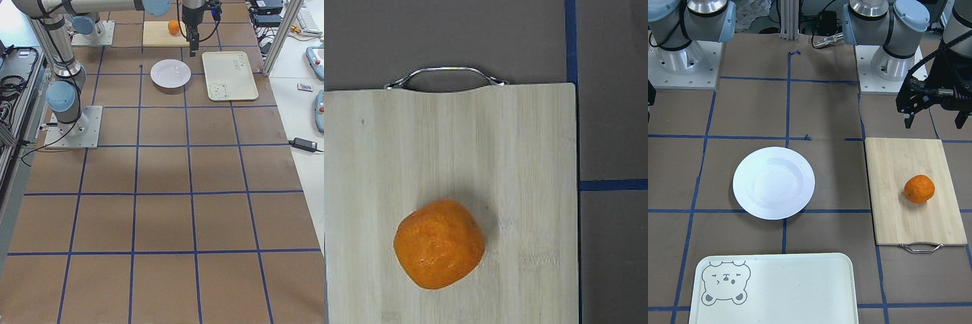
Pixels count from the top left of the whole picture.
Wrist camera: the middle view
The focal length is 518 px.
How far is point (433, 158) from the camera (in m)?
0.487
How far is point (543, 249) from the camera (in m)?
0.485
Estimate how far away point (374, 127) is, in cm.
49.1
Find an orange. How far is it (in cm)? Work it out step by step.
Pixel: (439, 244)
Opposite edges: (403, 267), (475, 220)
Size in the image = sqrt((475 - 403)^2 + (267 - 220)^2) = 86 px
True size ≈ 7.3 cm
Distance = focal length * true size / size in the image = 518 * 7.3 / 86 = 44.0 cm
